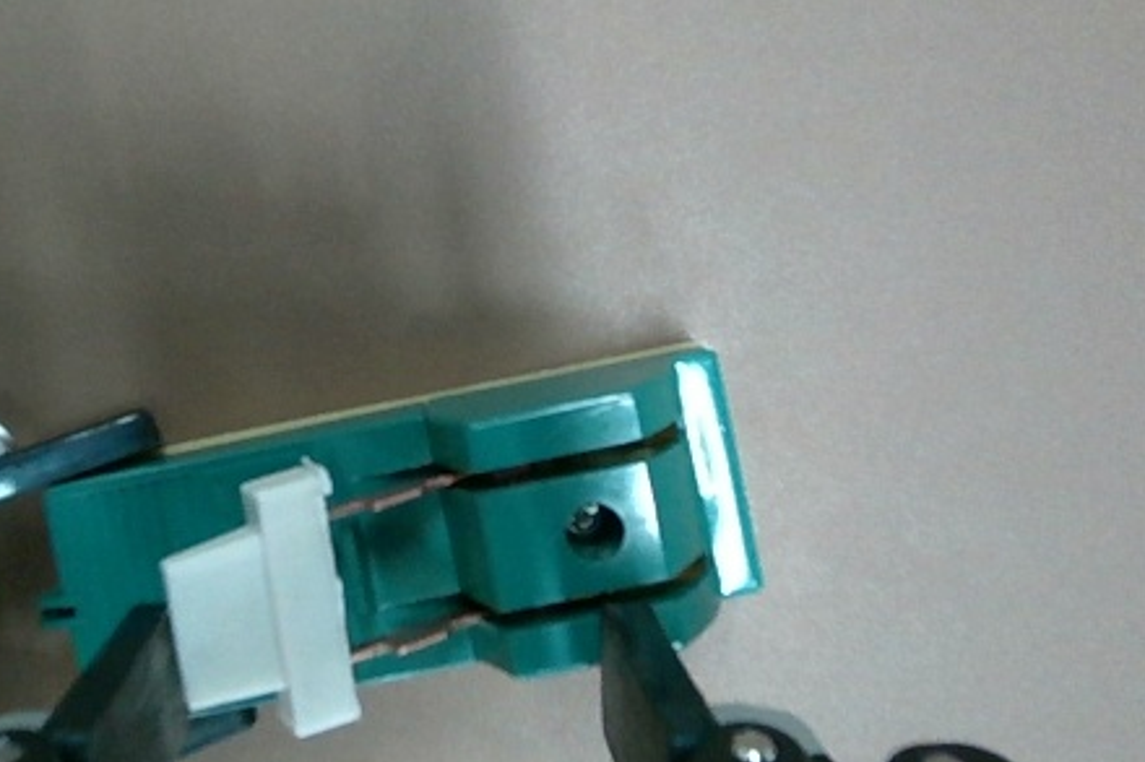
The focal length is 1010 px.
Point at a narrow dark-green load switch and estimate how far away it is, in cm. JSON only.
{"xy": [329, 557], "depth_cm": 15.1}
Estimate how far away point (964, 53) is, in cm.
19.8
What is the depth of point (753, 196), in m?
0.20
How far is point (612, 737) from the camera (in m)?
0.16
